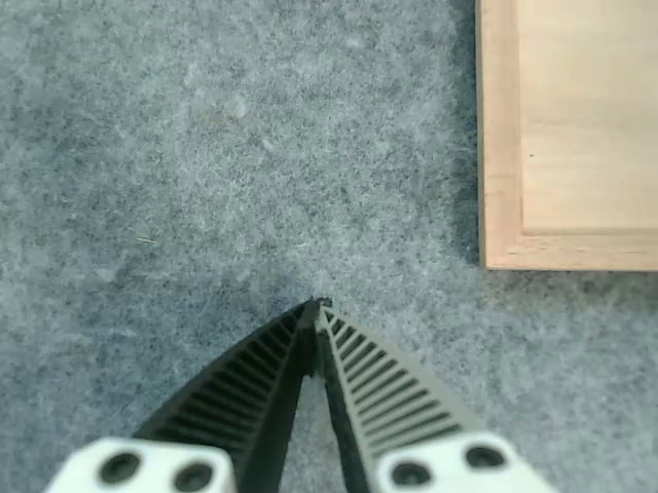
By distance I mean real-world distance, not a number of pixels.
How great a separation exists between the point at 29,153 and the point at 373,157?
0.361ft

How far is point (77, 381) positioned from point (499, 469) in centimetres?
12.2

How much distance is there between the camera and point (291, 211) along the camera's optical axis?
13.8 centimetres

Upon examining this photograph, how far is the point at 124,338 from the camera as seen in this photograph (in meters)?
0.139

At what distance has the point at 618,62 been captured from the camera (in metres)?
0.130

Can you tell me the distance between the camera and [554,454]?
0.405 feet

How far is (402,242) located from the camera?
0.134m

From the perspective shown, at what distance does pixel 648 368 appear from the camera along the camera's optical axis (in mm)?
123

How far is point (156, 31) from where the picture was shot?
0.489ft

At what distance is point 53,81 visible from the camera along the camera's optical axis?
15.1 centimetres

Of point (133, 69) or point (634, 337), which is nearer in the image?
point (634, 337)

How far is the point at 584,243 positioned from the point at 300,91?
0.090 metres

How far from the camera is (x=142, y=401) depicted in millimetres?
136

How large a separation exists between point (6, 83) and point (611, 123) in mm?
187

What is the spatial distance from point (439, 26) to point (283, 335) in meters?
0.101

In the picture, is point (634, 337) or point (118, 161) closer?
point (634, 337)

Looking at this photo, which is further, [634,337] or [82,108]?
[82,108]

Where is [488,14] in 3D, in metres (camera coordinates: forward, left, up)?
(0.129, -0.044, 0.065)

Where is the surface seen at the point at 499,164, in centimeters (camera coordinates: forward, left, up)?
(12.4, -4.5, 2.2)

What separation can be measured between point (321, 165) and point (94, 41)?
0.283 feet

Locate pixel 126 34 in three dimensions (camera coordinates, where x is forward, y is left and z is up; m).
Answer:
(0.150, 0.065, 0.069)
